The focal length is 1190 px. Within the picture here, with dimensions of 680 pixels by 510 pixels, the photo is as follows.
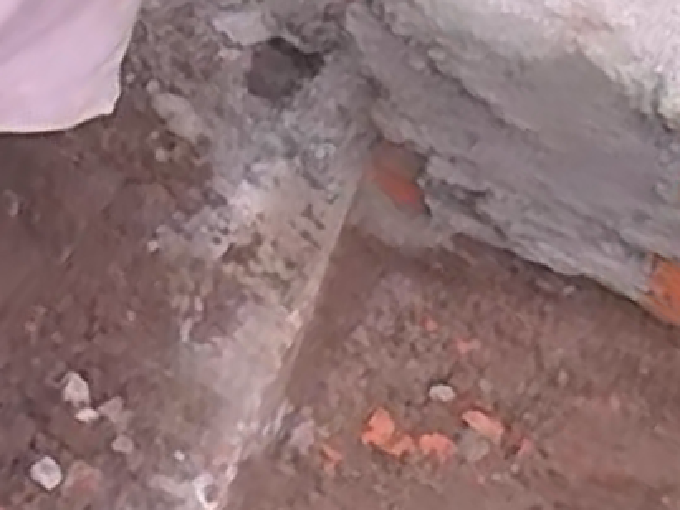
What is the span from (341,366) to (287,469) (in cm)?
6.9

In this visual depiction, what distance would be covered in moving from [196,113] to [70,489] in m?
0.208

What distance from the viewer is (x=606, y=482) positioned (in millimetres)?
681

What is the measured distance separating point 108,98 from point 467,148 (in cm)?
16.5

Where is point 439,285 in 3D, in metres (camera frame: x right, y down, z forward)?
(0.061, 0.019, 0.730)

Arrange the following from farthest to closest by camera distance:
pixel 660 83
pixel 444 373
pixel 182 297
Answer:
pixel 444 373 → pixel 182 297 → pixel 660 83

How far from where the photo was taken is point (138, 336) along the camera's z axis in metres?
0.630

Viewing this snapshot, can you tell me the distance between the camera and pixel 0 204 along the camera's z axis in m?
0.619

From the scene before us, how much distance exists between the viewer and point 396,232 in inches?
27.46

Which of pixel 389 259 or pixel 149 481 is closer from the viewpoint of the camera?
pixel 149 481

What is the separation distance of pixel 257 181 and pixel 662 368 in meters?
0.261

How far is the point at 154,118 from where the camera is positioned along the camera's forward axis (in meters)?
0.651

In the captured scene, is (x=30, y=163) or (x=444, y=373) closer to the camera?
(x=30, y=163)

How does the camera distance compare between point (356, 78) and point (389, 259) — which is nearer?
point (356, 78)

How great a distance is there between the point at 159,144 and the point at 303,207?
85 mm

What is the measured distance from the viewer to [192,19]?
0.673 m

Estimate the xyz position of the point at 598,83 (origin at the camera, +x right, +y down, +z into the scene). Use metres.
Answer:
(0.103, -0.068, 0.464)

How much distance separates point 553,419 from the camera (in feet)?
2.288

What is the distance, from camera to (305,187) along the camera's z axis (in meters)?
0.667

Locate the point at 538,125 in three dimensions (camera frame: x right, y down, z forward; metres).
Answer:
(0.085, -0.056, 0.505)

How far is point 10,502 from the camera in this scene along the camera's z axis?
1.970ft

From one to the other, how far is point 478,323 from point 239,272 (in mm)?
161

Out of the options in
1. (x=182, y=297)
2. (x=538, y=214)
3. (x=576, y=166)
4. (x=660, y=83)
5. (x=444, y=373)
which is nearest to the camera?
(x=660, y=83)
